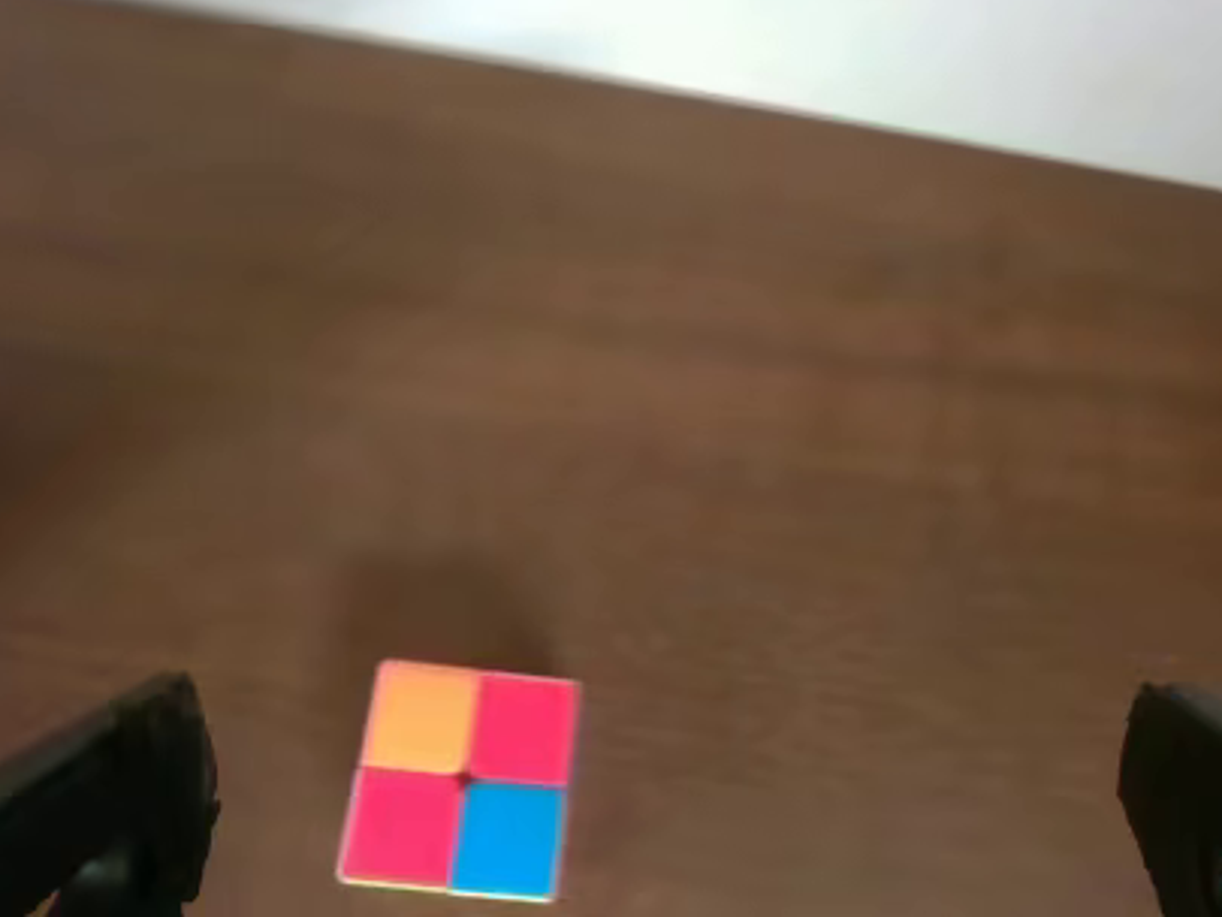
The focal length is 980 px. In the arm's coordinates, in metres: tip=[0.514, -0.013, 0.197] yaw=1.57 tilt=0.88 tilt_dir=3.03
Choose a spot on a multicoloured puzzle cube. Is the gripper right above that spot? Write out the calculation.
Multicoloured puzzle cube: at (457, 812)
Spot straight below the gripper: (584, 801)
Error right in the picture ≈ -0.031 m
Error up in the picture ≈ -0.005 m
Picture right, in the arm's axes = (cos(yaw), sin(yaw)) = (cos(1.57), sin(1.57)) = (0.001, 1.000)
Picture up, in the arm's axes = (-sin(yaw), cos(yaw)) = (-1.000, 0.001)
Move = error right × picture right + error up × picture up = -0.031 × (0.001, 1.000) + (-0.005) × (-1.000, 0.001) = (0.005, -0.031) m
New position = tip + move = (0.514, -0.013) + (0.005, -0.031) = (0.519, -0.044) m
Distance to move = √(0.005² + (-0.031)²) = 0.031 m
Lined up (within 0.02 m)? 0.031 ≥ 0.02, so no
